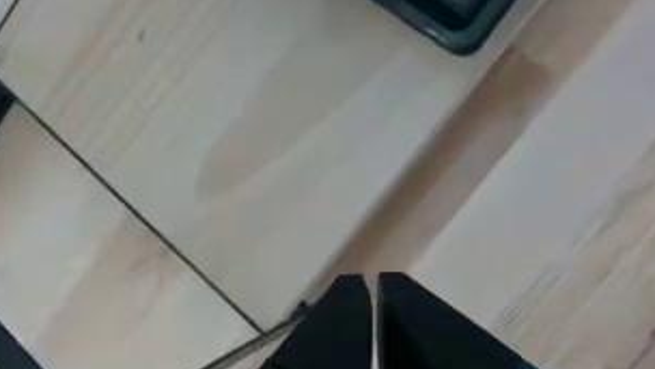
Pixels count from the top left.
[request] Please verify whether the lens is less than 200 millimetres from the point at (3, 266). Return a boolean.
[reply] false
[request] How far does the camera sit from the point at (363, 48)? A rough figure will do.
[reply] 289 millimetres
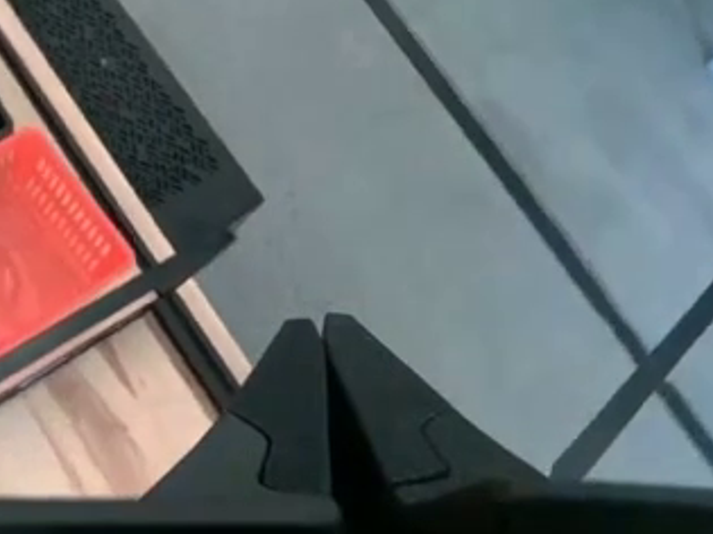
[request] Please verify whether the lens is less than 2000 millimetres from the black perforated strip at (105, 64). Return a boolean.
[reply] true
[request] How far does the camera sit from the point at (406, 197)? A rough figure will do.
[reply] 1862 millimetres
